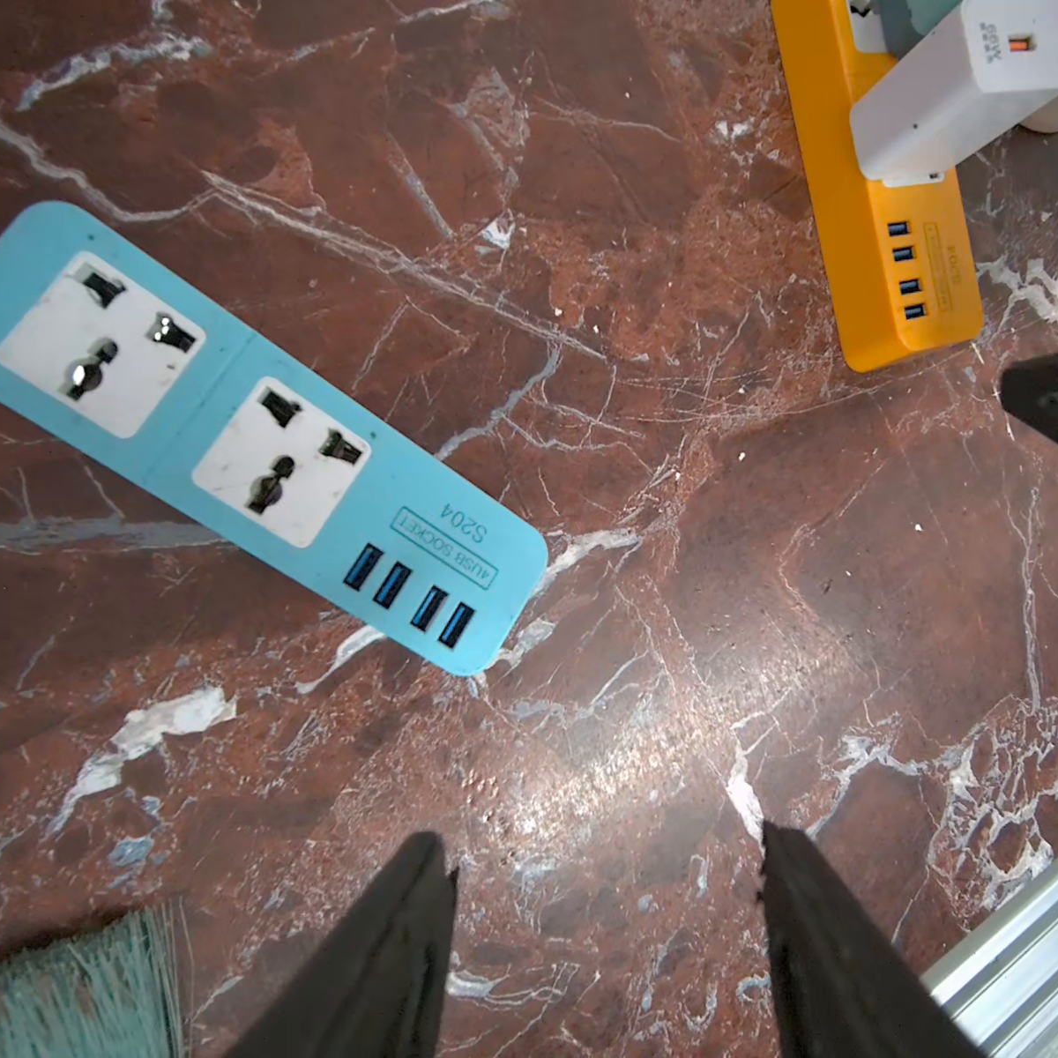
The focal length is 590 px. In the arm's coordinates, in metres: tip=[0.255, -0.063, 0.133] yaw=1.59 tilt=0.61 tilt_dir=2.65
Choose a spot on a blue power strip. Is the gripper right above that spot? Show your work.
Blue power strip: at (240, 439)
Spot straight below the gripper: (494, 698)
Offset right in the picture ≈ -0.075 m
Offset up in the picture ≈ 0.077 m
Picture right, in the arm's axes = (cos(yaw), sin(yaw)) = (cos(1.59), sin(1.59)) = (-0.019, 1.000)
Picture up, in the arm's axes = (-sin(yaw), cos(yaw)) = (-1.000, -0.019)
Move = offset right · picture right + offset up · picture up = -0.075 · (-0.019, 1.000) + 0.077 · (-1.000, -0.019) = (-0.076, -0.076) m
Goal = tip + move = (0.255, -0.063) + (-0.076, -0.076) = (0.179, -0.139) m
Distance to move = √((-0.076)² + (-0.076)²) = 0.107 m
Lined up (within 0.02 m)? 0.107 ≥ 0.02, so no
